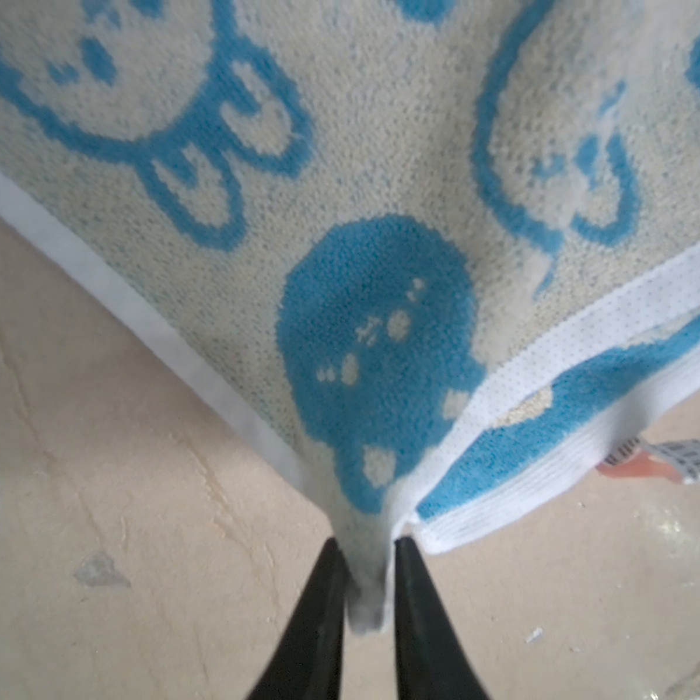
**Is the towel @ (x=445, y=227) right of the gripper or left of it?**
Right

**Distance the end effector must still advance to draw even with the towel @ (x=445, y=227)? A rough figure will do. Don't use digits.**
Twenty-four millimetres

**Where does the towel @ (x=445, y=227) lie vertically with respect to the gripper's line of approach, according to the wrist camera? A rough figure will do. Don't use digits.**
Up by seventy millimetres

